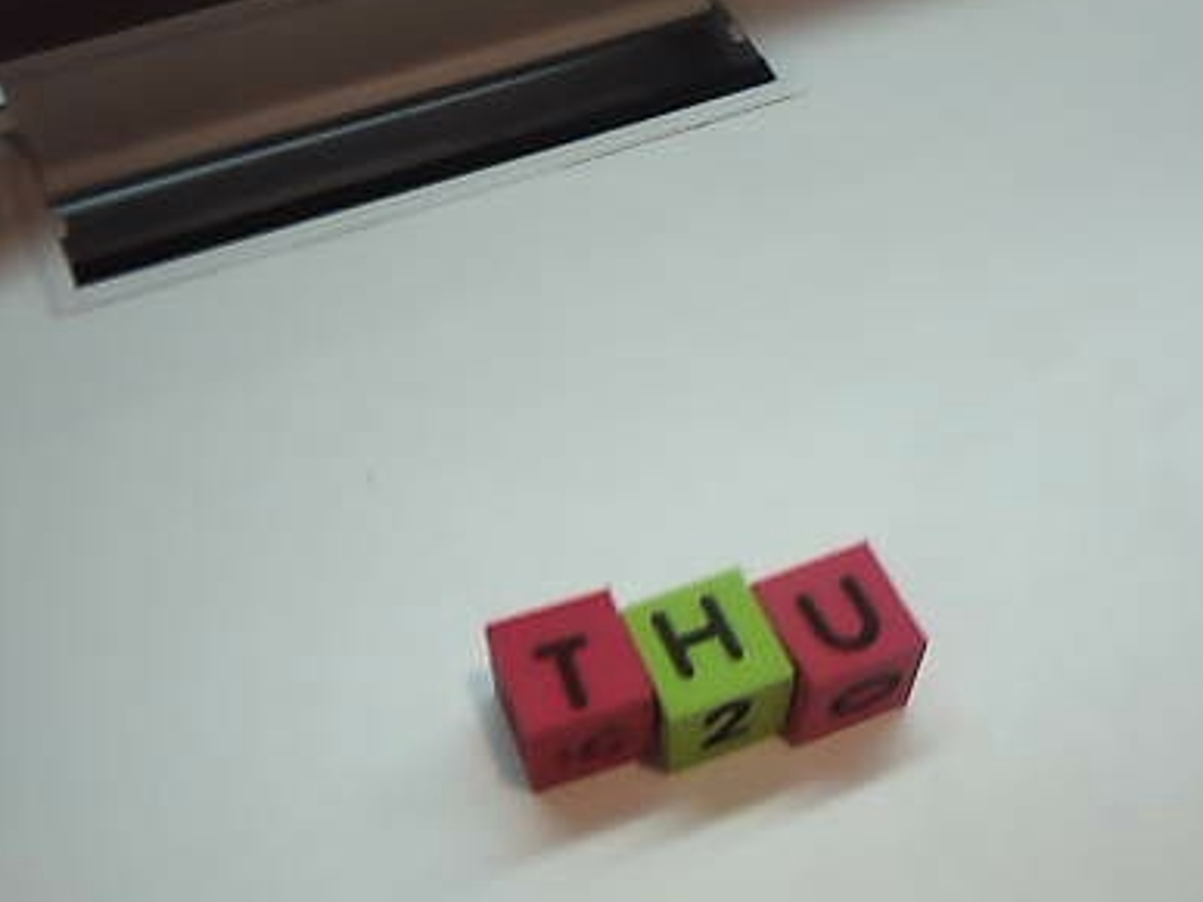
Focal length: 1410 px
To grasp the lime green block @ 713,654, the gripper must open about 4.9 cm.
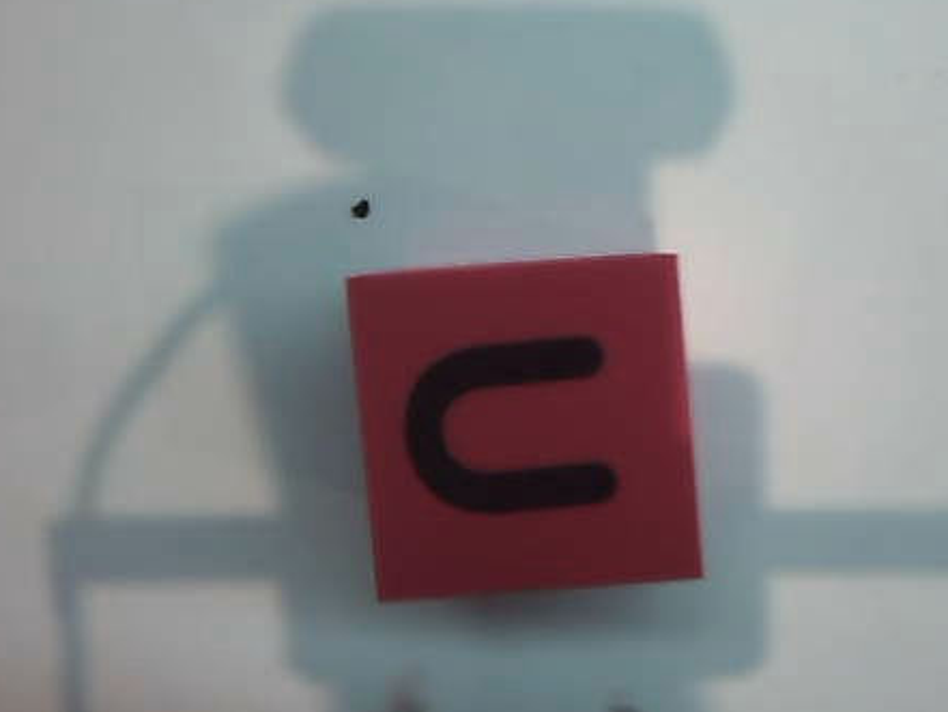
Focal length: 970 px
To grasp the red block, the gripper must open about 4.9 cm.
